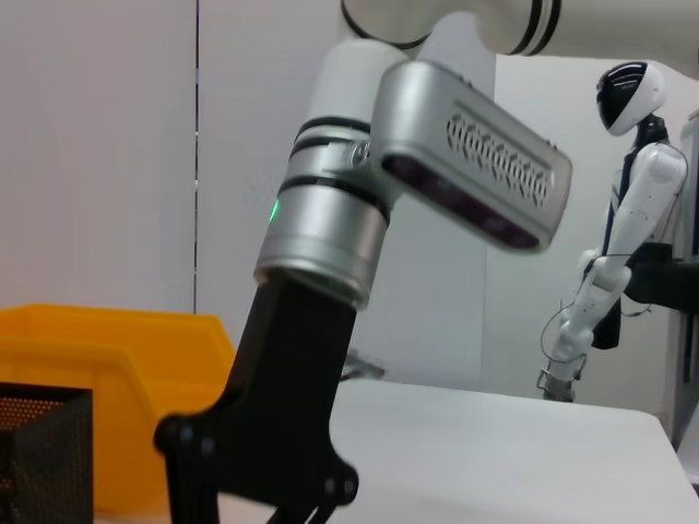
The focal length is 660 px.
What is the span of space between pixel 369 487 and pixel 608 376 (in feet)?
6.889

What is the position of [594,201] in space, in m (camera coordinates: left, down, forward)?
(-0.915, -0.228, 2.437)

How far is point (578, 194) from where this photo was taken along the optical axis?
2.447 m

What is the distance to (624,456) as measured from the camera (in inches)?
23.69

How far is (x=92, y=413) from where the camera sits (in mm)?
370

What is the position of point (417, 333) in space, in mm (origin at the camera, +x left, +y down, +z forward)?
(-97, 90, 858)

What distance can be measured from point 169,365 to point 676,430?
5.575 ft

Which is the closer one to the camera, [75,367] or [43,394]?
[43,394]

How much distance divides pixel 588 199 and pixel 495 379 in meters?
0.753

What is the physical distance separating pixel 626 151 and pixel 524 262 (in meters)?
0.526

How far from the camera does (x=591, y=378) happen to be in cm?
241.0

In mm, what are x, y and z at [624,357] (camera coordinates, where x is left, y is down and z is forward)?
(-989, 330, 2362)

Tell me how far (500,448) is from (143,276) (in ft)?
1.558

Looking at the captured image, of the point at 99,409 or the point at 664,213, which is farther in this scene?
the point at 664,213

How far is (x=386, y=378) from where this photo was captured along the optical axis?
86.9 cm

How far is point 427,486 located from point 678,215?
166.4cm

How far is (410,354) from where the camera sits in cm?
86.1

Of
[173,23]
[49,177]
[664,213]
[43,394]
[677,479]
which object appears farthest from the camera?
[664,213]

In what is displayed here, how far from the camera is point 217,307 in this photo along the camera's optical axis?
0.937m

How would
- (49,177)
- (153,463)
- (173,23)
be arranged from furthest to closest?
(173,23)
(49,177)
(153,463)

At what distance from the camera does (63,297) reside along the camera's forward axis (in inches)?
27.33

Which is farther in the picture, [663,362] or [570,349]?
[663,362]

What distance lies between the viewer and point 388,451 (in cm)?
59.5
